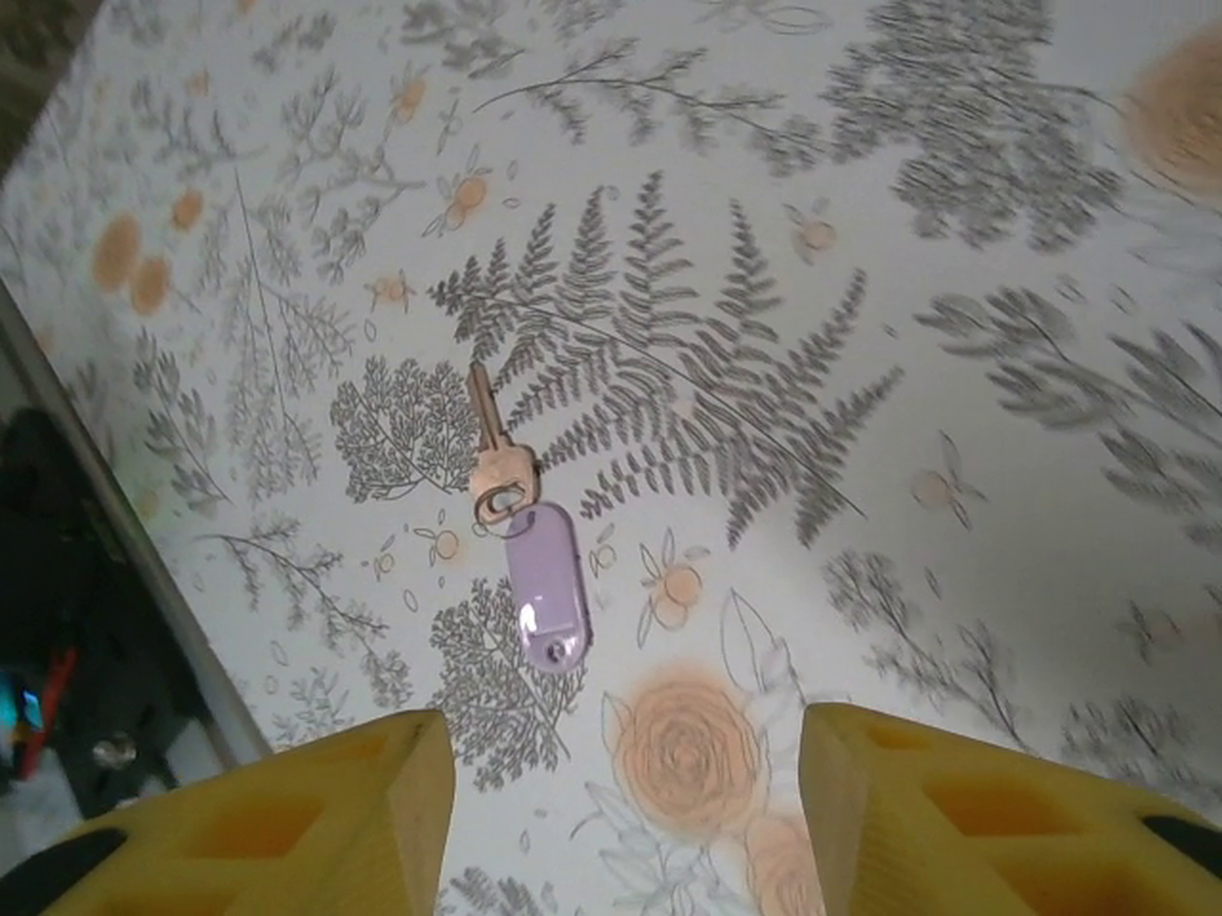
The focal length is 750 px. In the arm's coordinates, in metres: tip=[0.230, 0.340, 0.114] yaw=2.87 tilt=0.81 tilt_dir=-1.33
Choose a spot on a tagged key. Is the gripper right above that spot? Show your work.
Tagged key: at (501, 479)
Where the gripper would land: (812, 689)
Offset right in the picture ≈ -0.090 m
Offset up in the picture ≈ 0.061 m
Picture right, in the arm's axes = (cos(yaw), sin(yaw)) = (cos(2.87), sin(2.87)) = (-0.963, 0.268)
Picture up, in the arm's axes = (-sin(yaw), cos(yaw)) = (-0.268, -0.963)
Move = offset right × picture right + offset up × picture up = -0.090 × (-0.963, 0.268) + 0.061 × (-0.268, -0.963) = (0.070, -0.083) m
New position = tip + move = (0.230, 0.340) + (0.070, -0.083) = (0.300, 0.257) m
Distance to move = √(0.070² + (-0.083)²) = 0.109 m
Lined up (within 0.02 m)? 0.109 ≥ 0.02, so no
